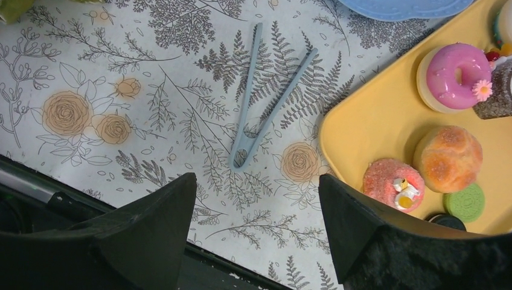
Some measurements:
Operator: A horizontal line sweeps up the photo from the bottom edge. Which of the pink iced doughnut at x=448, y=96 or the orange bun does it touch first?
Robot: the orange bun
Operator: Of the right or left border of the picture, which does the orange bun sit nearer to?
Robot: right
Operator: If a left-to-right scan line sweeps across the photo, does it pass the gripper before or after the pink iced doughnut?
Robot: before
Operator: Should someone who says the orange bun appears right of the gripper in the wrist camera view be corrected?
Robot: no
